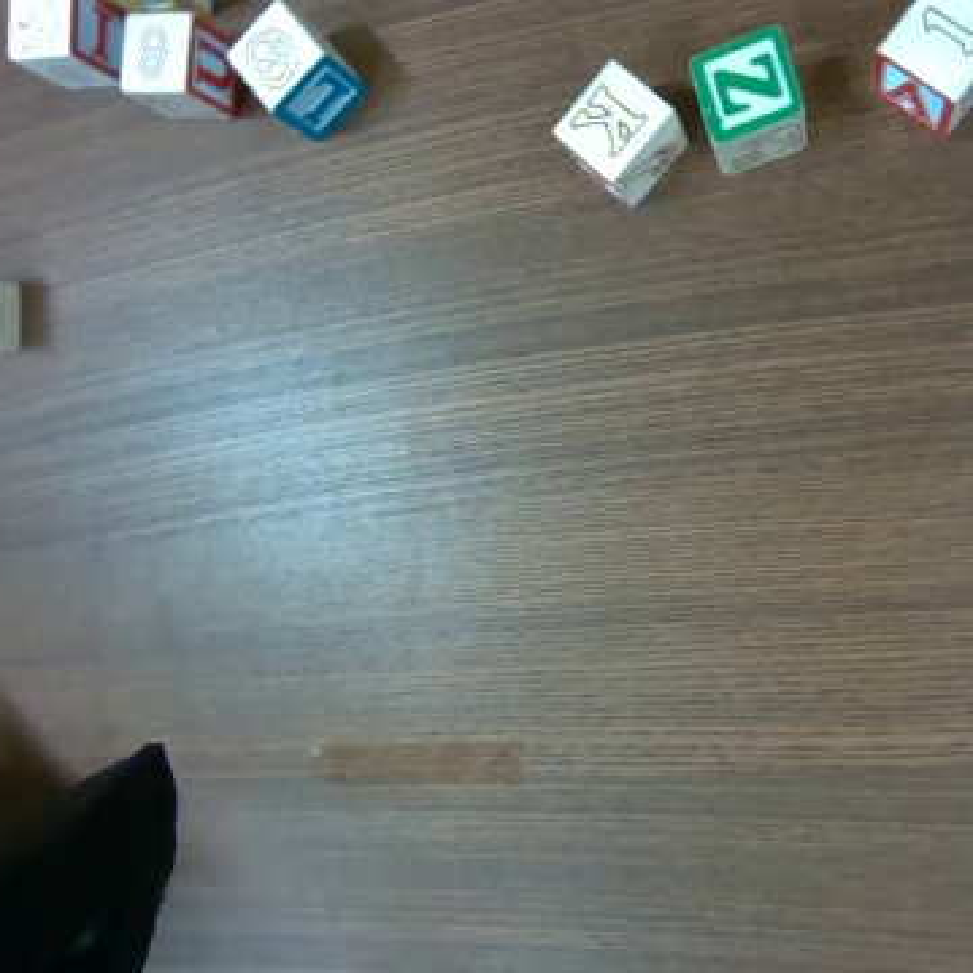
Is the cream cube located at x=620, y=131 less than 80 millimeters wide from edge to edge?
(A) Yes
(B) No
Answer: A
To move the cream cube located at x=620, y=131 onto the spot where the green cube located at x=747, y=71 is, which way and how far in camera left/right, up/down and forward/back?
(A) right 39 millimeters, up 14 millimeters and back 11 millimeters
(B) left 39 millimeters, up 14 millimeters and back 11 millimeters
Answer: A
